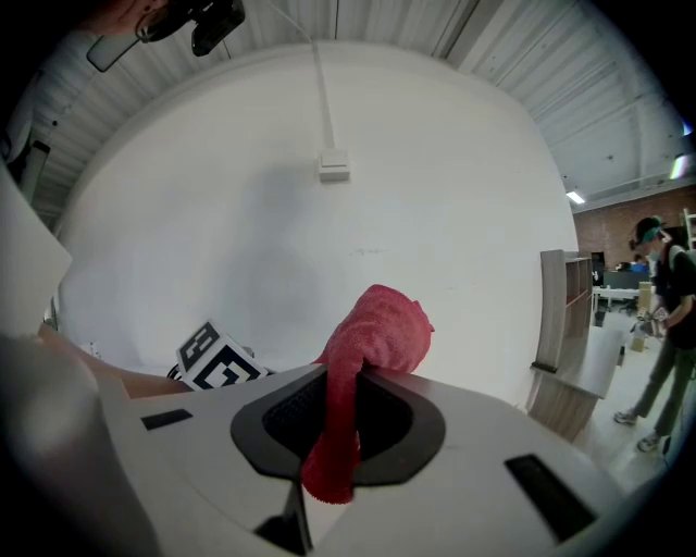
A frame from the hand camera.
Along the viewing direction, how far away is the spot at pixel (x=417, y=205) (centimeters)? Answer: Roughly 45.4 cm.
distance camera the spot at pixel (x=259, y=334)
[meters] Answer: Roughly 0.423 m.
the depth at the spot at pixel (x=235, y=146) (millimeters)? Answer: Roughly 401 mm.
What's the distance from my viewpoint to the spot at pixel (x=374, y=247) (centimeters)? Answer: Roughly 44.5 cm.
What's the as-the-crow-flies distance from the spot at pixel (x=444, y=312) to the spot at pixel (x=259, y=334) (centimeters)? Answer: Roughly 55.7 cm.
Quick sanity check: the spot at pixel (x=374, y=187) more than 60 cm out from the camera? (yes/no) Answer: No.
